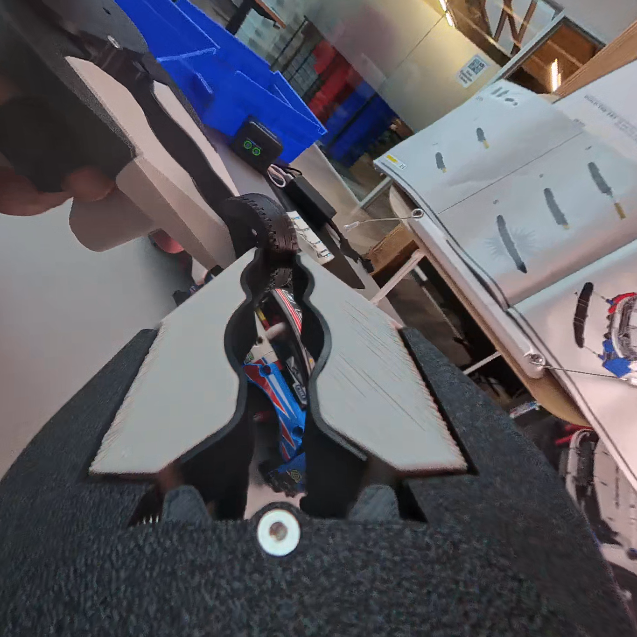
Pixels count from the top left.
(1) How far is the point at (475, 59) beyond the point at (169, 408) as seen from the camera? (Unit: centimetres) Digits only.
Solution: 363
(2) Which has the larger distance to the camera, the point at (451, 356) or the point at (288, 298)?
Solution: point at (451, 356)
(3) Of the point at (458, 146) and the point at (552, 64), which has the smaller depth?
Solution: point at (458, 146)
